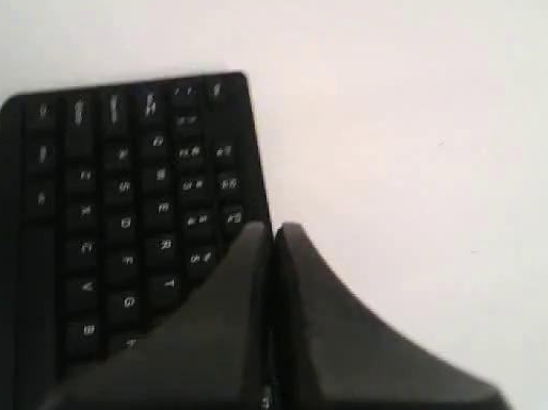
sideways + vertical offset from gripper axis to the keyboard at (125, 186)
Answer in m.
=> It's 0.073 metres left and 0.045 metres down in the gripper's frame.
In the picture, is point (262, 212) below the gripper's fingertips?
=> No.
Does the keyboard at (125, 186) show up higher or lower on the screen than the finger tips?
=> In the photo, the keyboard at (125, 186) appears higher than the finger tips.
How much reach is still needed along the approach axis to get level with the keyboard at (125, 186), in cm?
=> Roughly 15.0 centimetres.
